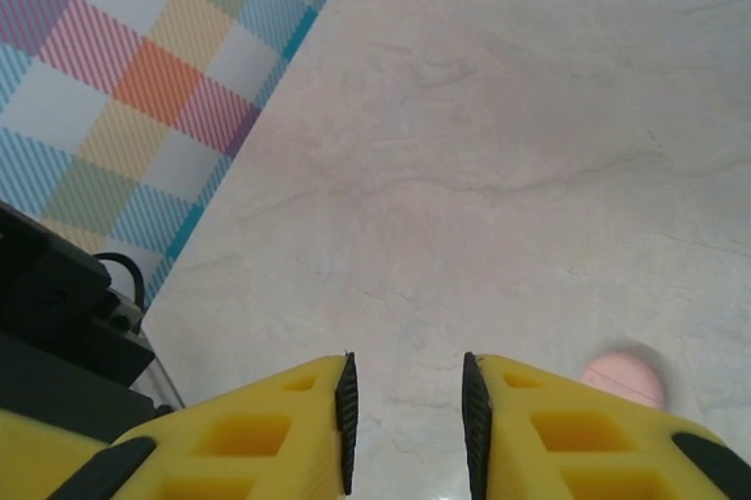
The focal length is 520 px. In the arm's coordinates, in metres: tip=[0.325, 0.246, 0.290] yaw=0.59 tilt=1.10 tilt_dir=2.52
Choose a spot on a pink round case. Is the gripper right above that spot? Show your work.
Pink round case: pixel (624, 378)
Going straight down, the gripper lands at: (684, 449)
Error right in the image ≈ -0.020 m
Error up in the image ≈ 0.037 m
Image right, in the arm's axes = (cos(yaw), sin(yaw)) = (cos(0.59), sin(0.59)) = (0.831, 0.556)
Image up, in the arm's axes = (-sin(yaw), cos(yaw)) = (-0.556, 0.831)
Move = error right × image right + error up × image up = -0.020 × (0.831, 0.556) + 0.037 × (-0.556, 0.831) = (-0.037, 0.020) m
Target = tip + move = (0.325, 0.246) + (-0.037, 0.020) = (0.288, 0.266) m
Length of the move = √((-0.037)² + 0.020²) = 0.042 m
Lined up (within 0.02 m)? 0.042 ≥ 0.02, so no
